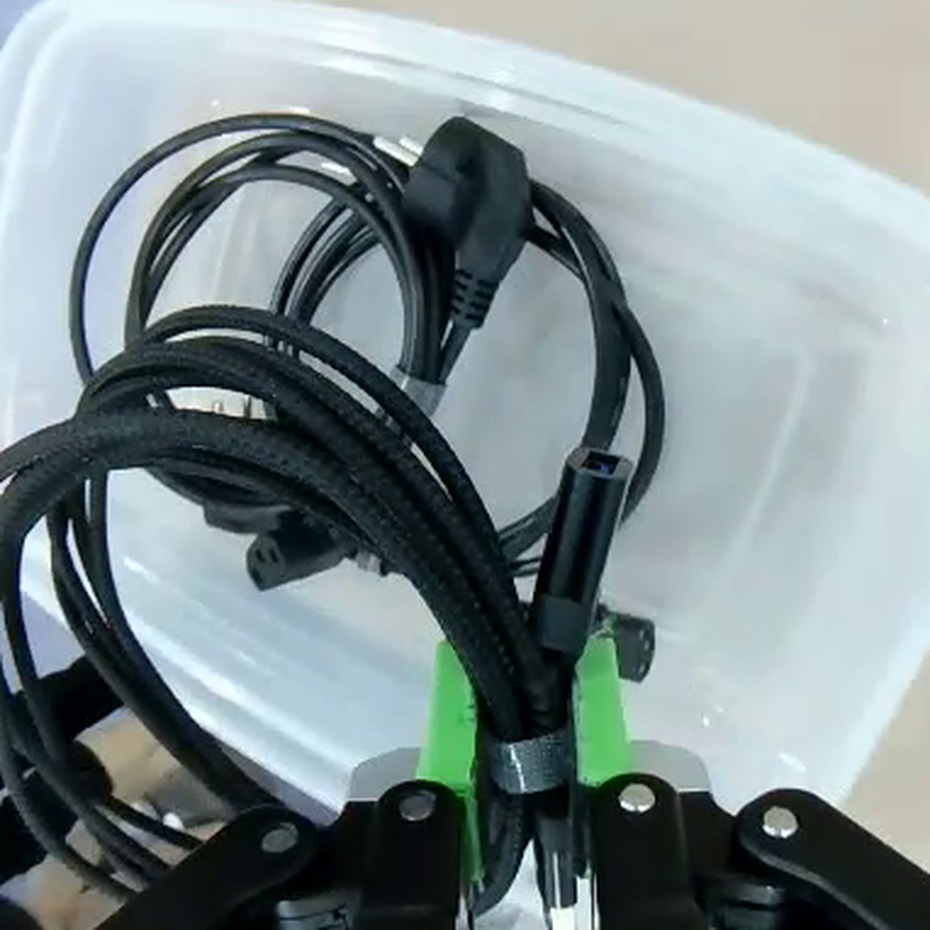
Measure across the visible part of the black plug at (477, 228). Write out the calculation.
True span ≈ 4.1 cm
Edges: (405, 190), (519, 251)
Span in the image = √((519 - 405)² + (251 - 190)²) = 129 px
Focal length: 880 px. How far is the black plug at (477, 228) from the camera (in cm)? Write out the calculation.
Distance from the camera = focal length · true span / span in the image = 880 · 4.1 / 129 = 28.0 cm
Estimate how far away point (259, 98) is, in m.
0.307
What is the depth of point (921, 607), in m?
0.184
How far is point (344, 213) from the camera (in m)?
0.317
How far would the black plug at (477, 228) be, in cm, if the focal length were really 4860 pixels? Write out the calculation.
Distance from the camera = focal length · true span / span in the image = 4860 · 4.1 / 129 = 154.5 cm
